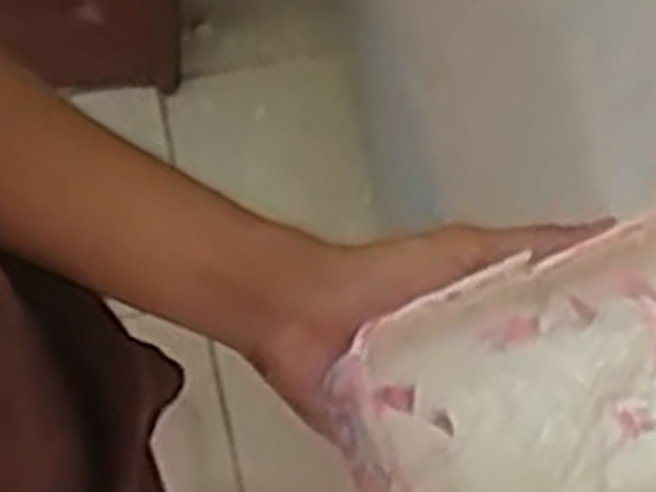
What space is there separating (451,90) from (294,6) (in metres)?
0.406

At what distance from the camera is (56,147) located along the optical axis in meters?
0.564

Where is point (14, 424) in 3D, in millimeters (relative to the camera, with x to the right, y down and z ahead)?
(-102, 58, 473)

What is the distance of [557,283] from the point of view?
60.7cm

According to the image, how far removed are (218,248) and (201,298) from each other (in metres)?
0.021

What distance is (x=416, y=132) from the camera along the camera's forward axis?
1.484 meters

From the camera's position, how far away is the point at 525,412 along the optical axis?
60.2cm

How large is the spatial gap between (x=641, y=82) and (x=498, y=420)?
353 millimetres

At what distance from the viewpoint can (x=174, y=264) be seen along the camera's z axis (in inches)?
23.15

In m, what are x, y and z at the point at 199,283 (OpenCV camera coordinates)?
(-0.052, 0.015, 0.590)

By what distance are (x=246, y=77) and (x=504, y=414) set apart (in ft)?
4.156

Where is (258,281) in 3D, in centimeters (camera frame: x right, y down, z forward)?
(-2.8, 1.4, 59.0)

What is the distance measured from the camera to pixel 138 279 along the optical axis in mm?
589

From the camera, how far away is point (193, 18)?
1.781 metres

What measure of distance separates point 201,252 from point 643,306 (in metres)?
0.188

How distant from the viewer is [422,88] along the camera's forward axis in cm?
145.0

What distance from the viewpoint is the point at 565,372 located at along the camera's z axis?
1.998 ft
